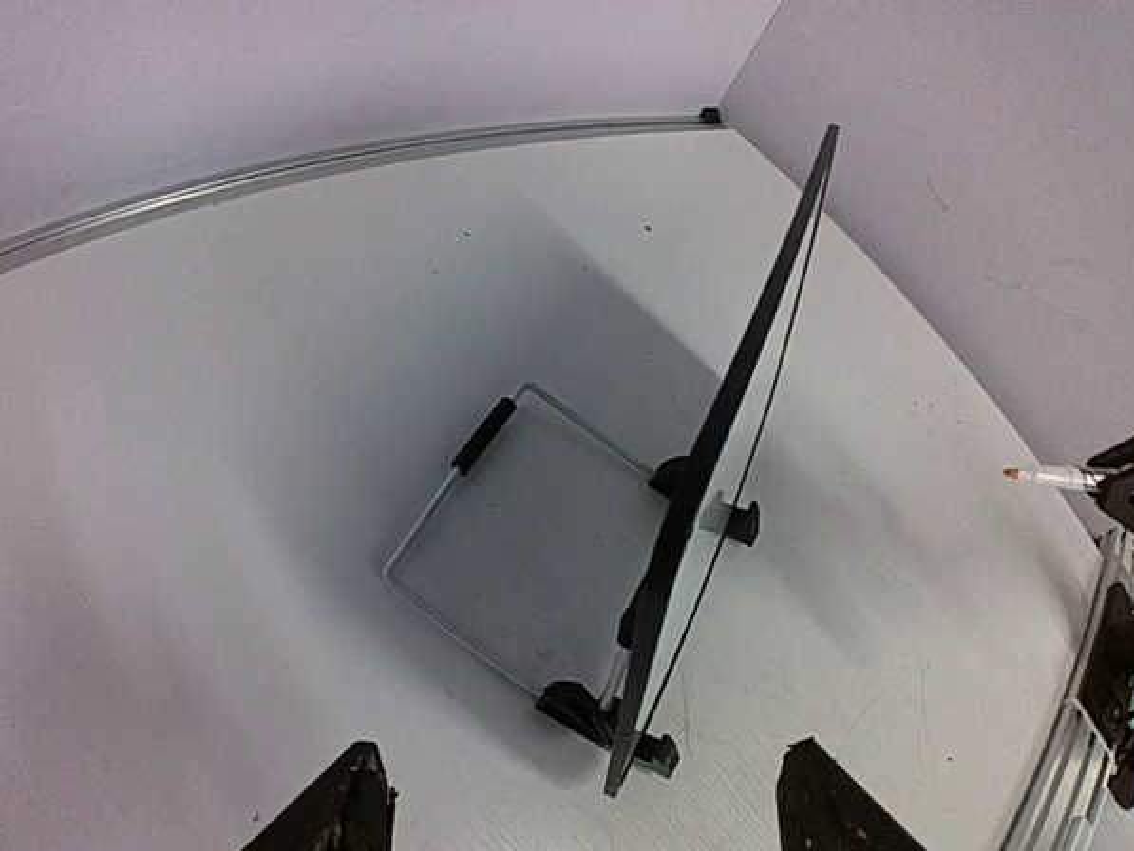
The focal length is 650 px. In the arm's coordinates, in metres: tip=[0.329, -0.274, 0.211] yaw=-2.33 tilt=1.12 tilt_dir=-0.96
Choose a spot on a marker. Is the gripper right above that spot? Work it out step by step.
Marker: pixel (1077, 475)
Spot straight below the gripper: (419, 818)
Gap right in the picture ≈ 0.211 m
Gap up in the picture ≈ 0.102 m
Picture right, in the arm's axes = (cos(yaw), sin(yaw)) = (cos(-2.33), sin(-2.33)) = (-0.688, -0.725)
Picture up, in the arm's axes = (-sin(yaw), cos(yaw)) = (0.725, -0.688)
Move = gap right * picture right + gap up * picture up = 0.211 * (-0.688, -0.725) + 0.102 * (0.725, -0.688) = (-0.071, -0.223) m
Target = tip + move = (0.329, -0.274) + (-0.071, -0.223) = (0.258, -0.497) m
Length of the move = sqrt((-0.071)^2 + (-0.223)^2) = 0.234 m
Lined up (within 0.02 m)? 0.234 >= 0.02, so no
